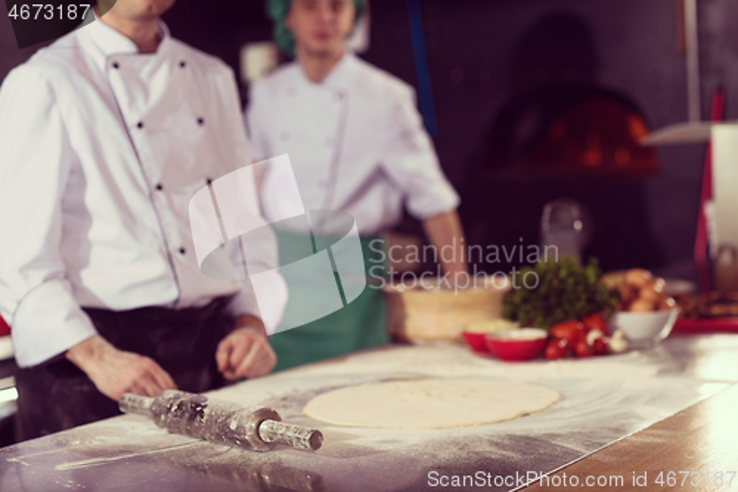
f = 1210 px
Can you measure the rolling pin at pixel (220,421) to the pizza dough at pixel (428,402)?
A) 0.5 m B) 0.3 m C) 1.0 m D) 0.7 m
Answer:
B
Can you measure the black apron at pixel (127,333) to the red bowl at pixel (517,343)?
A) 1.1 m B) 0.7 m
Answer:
B
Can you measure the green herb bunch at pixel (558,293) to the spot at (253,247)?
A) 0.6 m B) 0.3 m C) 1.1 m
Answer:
A
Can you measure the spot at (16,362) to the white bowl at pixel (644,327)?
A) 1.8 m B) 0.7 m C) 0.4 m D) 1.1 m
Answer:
D
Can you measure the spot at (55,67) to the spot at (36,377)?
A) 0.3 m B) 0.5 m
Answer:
B
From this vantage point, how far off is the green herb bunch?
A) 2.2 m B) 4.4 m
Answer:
A
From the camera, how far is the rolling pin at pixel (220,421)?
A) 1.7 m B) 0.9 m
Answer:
A
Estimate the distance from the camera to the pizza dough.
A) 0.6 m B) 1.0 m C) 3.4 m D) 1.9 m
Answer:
D
